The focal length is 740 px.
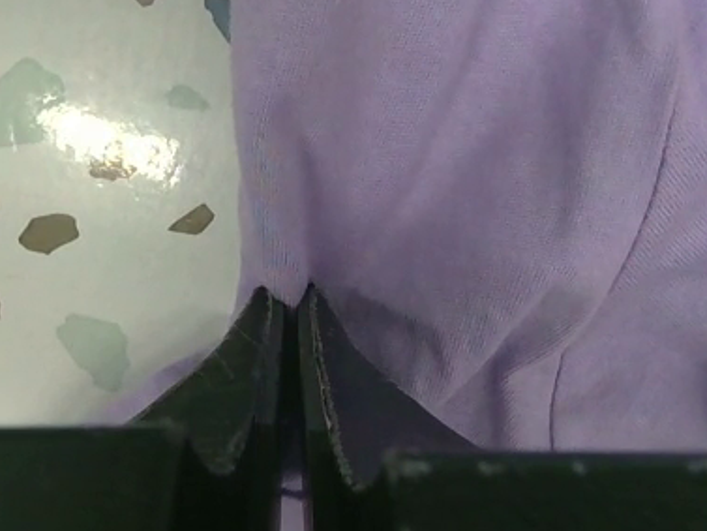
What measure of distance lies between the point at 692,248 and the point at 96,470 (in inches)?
5.09

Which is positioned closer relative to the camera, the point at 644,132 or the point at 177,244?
the point at 644,132

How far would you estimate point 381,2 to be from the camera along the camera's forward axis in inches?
5.08

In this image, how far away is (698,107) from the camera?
131mm

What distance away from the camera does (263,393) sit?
0.306 ft

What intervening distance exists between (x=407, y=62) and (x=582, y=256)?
48 mm

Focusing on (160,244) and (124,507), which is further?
(160,244)

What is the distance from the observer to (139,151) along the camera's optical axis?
0.147 meters

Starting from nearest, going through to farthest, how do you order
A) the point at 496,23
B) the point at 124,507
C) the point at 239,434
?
1. the point at 124,507
2. the point at 239,434
3. the point at 496,23

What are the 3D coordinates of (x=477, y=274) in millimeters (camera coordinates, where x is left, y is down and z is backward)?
(-24, 2, -145)

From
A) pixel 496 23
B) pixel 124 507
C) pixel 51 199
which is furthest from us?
pixel 51 199

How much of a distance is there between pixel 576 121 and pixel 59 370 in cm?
12.3

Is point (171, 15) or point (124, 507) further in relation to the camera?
point (171, 15)

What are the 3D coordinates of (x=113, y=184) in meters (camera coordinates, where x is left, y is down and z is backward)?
(0.050, -0.017, -0.150)

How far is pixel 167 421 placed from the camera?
81 millimetres

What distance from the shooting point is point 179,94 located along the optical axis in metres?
0.143

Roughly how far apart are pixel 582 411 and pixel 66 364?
11.3cm

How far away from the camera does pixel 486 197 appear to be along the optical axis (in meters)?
0.141

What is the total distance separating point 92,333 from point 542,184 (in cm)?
10.1

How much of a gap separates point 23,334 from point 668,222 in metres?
0.136

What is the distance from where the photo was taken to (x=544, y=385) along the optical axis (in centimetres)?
15.6

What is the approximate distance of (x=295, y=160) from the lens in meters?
0.138

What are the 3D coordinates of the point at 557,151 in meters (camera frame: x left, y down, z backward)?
(-0.037, -0.021, -0.136)
